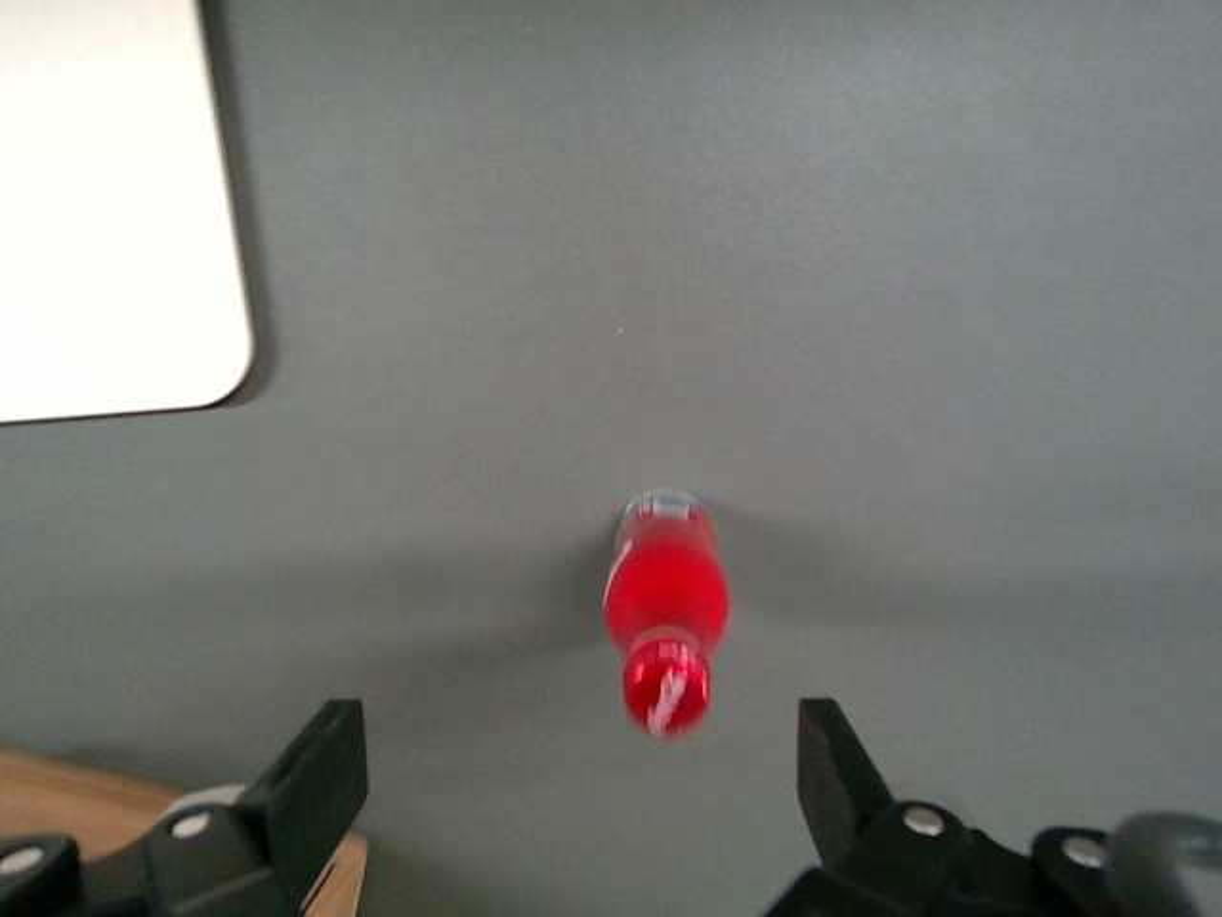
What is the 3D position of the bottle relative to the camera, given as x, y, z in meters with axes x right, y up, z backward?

(0.018, -0.049, -0.272)

